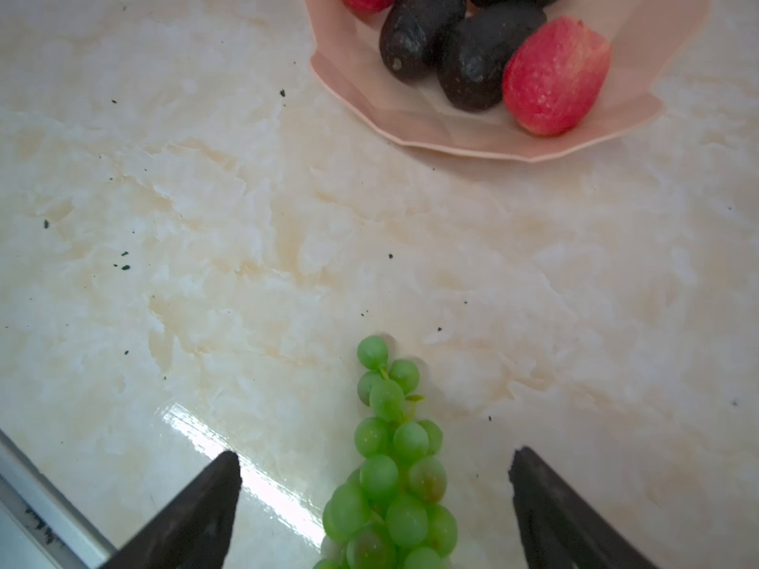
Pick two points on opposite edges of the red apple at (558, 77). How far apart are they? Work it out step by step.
Physical span ≈ 5.4 cm
Opposite edges: (520, 47), (592, 105)
Span in pixels = √((592 - 520)² + (105 - 47)²) = 92 px
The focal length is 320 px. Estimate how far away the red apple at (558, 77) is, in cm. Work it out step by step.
Depth = focal length · physical span / span in pixels = 320 · 5.4 / 92 = 18.8 cm
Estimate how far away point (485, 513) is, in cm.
17.7
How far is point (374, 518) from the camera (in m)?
0.145
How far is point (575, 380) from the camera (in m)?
0.196
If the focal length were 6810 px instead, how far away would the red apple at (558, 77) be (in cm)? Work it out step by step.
Depth = focal length · physical span / span in pixels = 6810 · 5.4 / 92 = 399.7 cm
